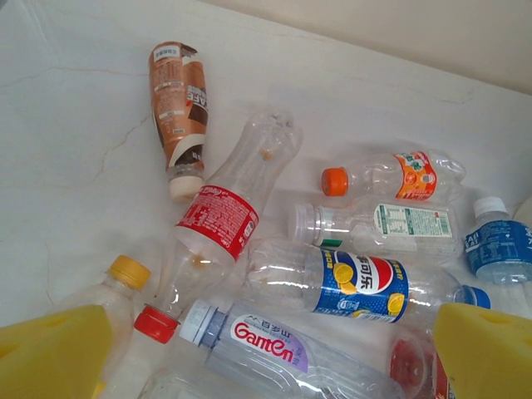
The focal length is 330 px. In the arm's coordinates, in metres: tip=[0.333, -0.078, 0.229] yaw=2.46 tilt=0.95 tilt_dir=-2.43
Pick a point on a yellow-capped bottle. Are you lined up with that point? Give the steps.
Yellow-capped bottle: at (116, 292)
Where the gripper would land if lowered vertically: (219, 350)
Offset right in the image ~ -0.080 m
Offset up in the image ~ 0.040 m
Image right, in the arm's axes = (cos(yaw), sin(yaw)) = (cos(2.46), sin(2.46)) = (-0.777, 0.630)
Image up, in the arm's axes = (-sin(yaw), cos(yaw)) = (-0.630, -0.777)
Move = offset right * image right + offset up * image up = -0.080 * (-0.777, 0.630) + 0.040 * (-0.630, -0.777) = (0.037, -0.081) m
Target = tip + move = (0.333, -0.078) + (0.037, -0.081) = (0.370, -0.159) m
Distance to move = sqrt(0.037**2 + (-0.081)**2) = 0.089 m
Lined up (within 0.02 m)? 0.089 >= 0.02, so no
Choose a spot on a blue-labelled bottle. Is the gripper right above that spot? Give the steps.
Blue-labelled bottle: at (499, 249)
Where the gripper would land if lowered vertically: (219, 350)
Offset right in the image ~ 0.267 m
Offset up in the image ~ 0.088 m
Image right, in the arm's axes = (cos(yaw), sin(yaw)) = (cos(2.46), sin(2.46)) = (-0.777, 0.630)
Image up, in the arm's axes = (-sin(yaw), cos(yaw)) = (-0.630, -0.777)
Move = offset right * image right + offset up * image up = 0.267 * (-0.777, 0.630) + 0.088 * (-0.630, -0.777) = (-0.263, 0.100) m
Target = tip + move = (0.333, -0.078) + (-0.263, 0.100) = (0.070, 0.022) m
Distance to move = sqrt((-0.263)**2 + 0.100**2) = 0.281 m
Lined up (within 0.02 m)? 0.281 >= 0.02, so no
